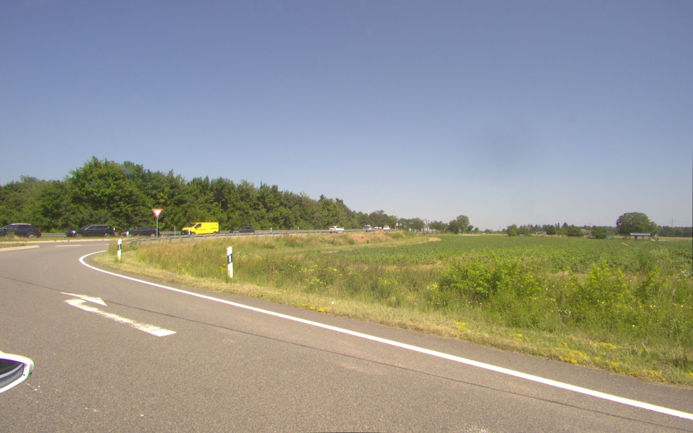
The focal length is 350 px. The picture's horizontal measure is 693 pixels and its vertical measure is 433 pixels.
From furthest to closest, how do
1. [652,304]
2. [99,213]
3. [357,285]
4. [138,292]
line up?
[99,213] → [357,285] → [138,292] → [652,304]

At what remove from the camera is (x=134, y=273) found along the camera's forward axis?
39.4ft

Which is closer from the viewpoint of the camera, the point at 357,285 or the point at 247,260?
the point at 357,285

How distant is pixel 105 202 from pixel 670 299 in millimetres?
55628

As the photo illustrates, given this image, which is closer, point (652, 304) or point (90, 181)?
point (652, 304)

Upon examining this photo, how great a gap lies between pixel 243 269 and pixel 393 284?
7328 mm

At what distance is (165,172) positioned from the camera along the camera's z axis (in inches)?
2261

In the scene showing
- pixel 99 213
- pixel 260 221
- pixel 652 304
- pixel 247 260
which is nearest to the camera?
pixel 652 304

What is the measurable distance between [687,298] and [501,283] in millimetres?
3723

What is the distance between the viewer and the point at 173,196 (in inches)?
2200

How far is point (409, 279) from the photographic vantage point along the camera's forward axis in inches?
412

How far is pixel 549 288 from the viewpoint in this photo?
8454mm

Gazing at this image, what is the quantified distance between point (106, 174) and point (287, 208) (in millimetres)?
35060

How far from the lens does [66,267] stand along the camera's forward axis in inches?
529

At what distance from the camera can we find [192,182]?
210ft

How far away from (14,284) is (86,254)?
1242 cm

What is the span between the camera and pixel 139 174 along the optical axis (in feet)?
175

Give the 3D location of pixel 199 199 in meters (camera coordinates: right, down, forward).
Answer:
(-25.15, -3.84, 60.46)

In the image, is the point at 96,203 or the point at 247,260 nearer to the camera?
the point at 247,260

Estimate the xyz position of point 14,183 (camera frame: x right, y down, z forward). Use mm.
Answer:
(-59884, -6908, 63759)

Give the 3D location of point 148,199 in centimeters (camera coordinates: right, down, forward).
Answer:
(-2874, -329, 5127)

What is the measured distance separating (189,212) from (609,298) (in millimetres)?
56723

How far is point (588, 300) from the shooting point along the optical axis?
23.2 ft
